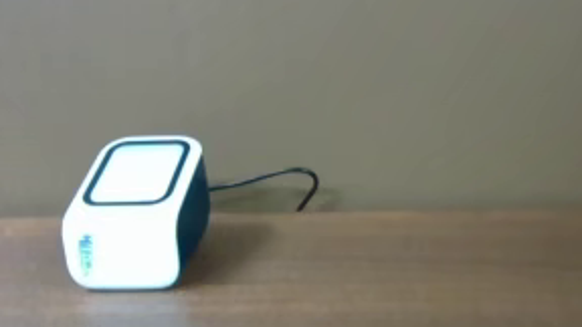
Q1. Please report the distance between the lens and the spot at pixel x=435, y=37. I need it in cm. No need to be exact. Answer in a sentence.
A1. The spot at pixel x=435, y=37 appears at a camera distance of 57 centimeters.

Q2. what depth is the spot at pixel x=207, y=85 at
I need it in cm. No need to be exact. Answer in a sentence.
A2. The estimated depth of the spot at pixel x=207, y=85 from the camera is 63 centimeters.

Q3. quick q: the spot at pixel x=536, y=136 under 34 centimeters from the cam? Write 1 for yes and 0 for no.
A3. 0

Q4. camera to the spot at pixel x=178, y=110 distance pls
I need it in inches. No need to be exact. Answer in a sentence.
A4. The spot at pixel x=178, y=110 sits 26 inches from the camera.

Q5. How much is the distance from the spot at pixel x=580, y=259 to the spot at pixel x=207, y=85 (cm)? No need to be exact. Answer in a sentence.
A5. The estimated distance from the spot at pixel x=207, y=85 to the spot at pixel x=580, y=259 is 37 centimeters.

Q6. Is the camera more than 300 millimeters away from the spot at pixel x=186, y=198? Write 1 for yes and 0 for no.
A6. 1

